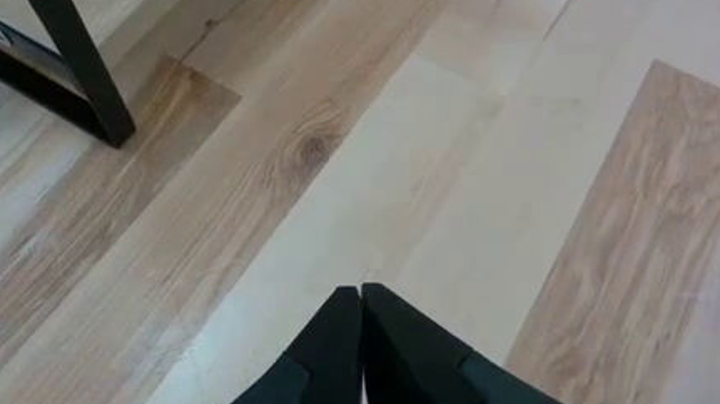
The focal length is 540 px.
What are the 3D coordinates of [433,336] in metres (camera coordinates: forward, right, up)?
(0.081, 0.011, -0.020)

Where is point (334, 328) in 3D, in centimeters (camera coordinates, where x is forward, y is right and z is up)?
(8.3, -0.4, -2.0)

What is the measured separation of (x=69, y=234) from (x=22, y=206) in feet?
0.071

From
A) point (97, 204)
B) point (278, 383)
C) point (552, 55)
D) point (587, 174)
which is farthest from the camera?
point (552, 55)

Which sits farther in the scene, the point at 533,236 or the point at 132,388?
the point at 533,236

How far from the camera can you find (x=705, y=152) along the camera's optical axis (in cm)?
22.0

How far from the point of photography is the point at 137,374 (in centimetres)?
16.2

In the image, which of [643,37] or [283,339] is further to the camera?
[643,37]

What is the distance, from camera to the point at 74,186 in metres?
0.188

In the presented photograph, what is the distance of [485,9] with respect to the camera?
24.5 centimetres

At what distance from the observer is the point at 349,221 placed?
7.60 inches

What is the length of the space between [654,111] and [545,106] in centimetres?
4.4

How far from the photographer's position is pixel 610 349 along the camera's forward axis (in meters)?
0.181

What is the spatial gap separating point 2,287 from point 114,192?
49 millimetres

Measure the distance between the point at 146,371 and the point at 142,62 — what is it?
120 mm

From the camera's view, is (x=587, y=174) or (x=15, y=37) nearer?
(x=15, y=37)

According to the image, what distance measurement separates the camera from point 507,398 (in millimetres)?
63

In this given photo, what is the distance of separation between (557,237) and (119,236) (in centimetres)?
15.4

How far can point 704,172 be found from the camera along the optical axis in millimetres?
216

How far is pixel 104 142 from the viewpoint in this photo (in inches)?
7.76

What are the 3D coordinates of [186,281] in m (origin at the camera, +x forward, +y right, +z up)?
(0.177, -0.059, -0.027)

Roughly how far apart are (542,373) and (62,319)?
15.6 cm

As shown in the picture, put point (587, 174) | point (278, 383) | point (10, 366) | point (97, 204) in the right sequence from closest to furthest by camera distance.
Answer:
point (278, 383) < point (10, 366) < point (97, 204) < point (587, 174)
